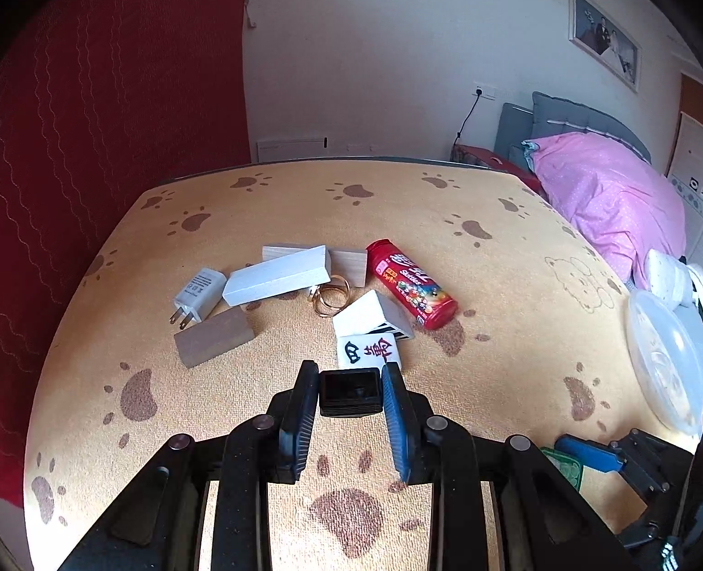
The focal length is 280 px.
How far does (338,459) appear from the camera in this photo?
0.472 feet

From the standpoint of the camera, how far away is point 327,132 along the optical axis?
4.707ft

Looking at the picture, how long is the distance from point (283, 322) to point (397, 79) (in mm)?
1596

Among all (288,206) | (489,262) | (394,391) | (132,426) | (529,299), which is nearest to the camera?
(394,391)

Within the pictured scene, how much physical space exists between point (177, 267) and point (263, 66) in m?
1.463

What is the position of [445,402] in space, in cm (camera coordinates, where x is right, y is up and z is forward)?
(6.4, -7.9, 17.3)

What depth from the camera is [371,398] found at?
10.6 cm

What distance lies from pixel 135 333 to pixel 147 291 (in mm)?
52

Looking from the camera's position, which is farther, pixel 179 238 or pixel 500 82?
pixel 500 82

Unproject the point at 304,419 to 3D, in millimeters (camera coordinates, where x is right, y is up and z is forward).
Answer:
(-14, -40, 78)

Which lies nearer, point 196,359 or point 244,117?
point 196,359

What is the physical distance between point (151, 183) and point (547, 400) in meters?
0.686

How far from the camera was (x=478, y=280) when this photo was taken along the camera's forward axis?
262 mm

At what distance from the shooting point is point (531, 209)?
0.411 metres

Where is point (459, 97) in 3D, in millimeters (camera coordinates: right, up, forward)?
(647, 1127, 1318)

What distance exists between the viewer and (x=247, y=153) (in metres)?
1.333

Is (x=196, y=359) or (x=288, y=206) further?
(x=288, y=206)

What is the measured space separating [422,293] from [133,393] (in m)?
0.236

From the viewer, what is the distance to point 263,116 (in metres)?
1.314

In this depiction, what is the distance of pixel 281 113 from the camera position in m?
1.319

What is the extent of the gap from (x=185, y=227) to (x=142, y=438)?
0.841ft

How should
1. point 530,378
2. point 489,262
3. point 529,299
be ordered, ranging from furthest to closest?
point 489,262, point 529,299, point 530,378

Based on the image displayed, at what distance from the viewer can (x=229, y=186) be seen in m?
0.385
